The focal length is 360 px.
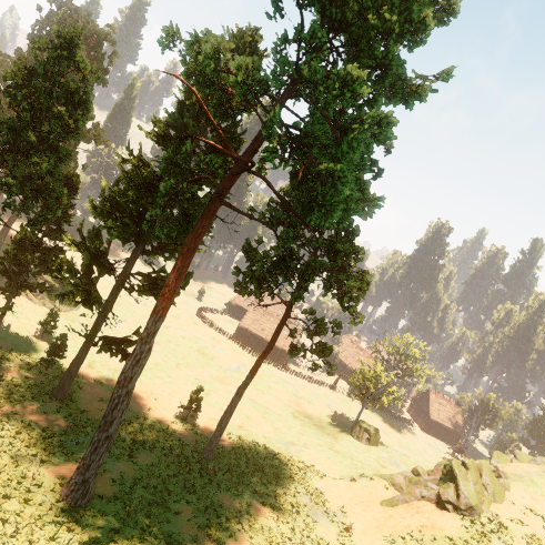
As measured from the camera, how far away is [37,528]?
17.1m

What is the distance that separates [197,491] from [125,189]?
2214 centimetres

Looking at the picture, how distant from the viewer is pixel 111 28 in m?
49.1

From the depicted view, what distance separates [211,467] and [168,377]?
56.7 ft

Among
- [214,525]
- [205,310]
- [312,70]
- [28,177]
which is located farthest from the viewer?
[205,310]

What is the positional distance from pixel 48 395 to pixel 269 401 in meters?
30.0

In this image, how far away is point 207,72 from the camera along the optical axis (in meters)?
18.7

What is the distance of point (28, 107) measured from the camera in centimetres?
2114

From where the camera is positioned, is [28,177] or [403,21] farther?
[28,177]

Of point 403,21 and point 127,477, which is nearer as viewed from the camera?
point 403,21

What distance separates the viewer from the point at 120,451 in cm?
2614

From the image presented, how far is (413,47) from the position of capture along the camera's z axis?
54.7 ft

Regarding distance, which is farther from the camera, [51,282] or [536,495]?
[51,282]

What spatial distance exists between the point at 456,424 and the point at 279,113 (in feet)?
273

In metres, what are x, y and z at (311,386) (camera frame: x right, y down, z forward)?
(7.12, 20.57, 66.46)

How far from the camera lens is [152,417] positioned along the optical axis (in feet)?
109

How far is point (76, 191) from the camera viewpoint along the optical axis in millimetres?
32326

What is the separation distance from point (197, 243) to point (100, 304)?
11.8 metres

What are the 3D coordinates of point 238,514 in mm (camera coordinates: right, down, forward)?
(-2228, 15675, 24477)

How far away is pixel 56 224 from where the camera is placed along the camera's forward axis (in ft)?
104

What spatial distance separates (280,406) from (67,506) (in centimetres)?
3499

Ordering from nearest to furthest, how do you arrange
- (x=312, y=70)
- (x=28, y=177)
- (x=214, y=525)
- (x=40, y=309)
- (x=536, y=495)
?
1. (x=312, y=70)
2. (x=214, y=525)
3. (x=28, y=177)
4. (x=536, y=495)
5. (x=40, y=309)

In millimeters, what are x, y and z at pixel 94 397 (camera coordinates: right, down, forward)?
(-15650, 10930, 32406)
